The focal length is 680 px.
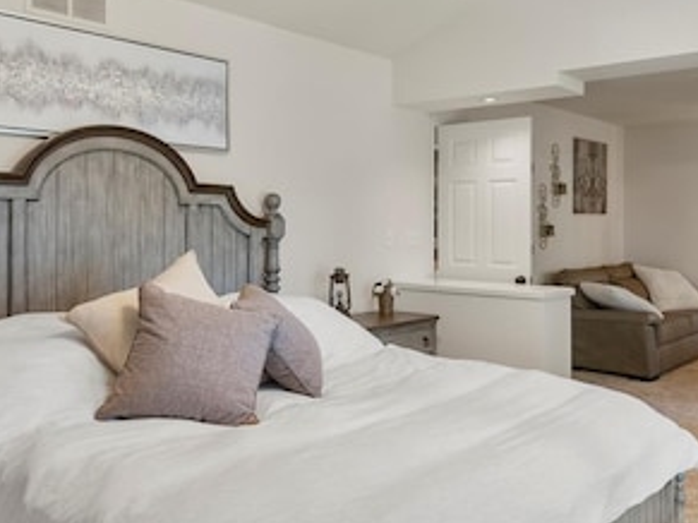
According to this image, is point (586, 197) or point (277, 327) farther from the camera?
point (586, 197)

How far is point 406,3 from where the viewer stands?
3.91m

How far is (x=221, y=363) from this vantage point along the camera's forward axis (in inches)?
81.0

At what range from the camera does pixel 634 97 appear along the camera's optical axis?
5581mm

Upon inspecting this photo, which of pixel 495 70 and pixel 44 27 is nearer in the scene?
pixel 44 27

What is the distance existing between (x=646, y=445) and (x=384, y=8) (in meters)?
2.84

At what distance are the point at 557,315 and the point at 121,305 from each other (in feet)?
8.93

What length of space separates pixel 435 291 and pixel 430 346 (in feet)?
1.54

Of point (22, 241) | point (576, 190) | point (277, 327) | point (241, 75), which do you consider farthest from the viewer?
point (576, 190)

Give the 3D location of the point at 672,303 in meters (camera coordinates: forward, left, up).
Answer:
(6.29, -3.03, -0.39)

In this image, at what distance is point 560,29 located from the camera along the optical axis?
12.2ft

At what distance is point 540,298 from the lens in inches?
157

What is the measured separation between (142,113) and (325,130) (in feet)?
3.99

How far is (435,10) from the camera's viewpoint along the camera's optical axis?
13.4 feet

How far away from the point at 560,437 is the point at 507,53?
2.77 metres

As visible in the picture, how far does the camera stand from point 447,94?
427cm

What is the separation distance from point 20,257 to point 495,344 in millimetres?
2684

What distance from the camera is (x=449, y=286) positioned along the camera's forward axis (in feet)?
14.3

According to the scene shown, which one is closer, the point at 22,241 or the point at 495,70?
the point at 22,241

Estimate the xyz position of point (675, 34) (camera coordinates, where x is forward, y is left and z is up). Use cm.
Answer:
(330, -162, 112)

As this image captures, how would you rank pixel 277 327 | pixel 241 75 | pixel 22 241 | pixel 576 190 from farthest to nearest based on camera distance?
1. pixel 576 190
2. pixel 241 75
3. pixel 22 241
4. pixel 277 327

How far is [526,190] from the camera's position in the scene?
454 cm

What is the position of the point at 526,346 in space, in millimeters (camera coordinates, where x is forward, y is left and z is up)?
(4054, -1065, -504)
